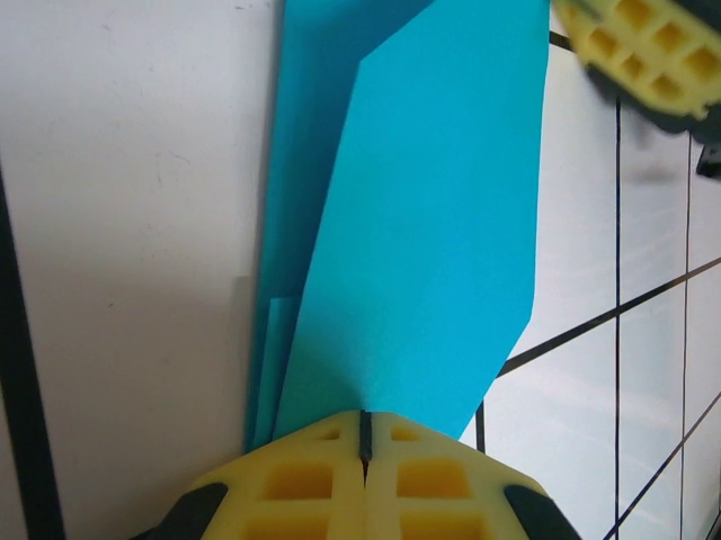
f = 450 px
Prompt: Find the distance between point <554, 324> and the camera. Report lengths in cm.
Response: 15.2 cm

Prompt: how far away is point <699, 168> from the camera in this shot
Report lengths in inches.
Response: 6.9 in

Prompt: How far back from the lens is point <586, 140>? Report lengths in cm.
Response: 16.0 cm

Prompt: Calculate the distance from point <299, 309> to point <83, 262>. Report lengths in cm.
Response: 3.6 cm

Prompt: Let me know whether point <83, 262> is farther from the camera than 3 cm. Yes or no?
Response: Yes

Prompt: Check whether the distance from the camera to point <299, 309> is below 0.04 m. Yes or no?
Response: No

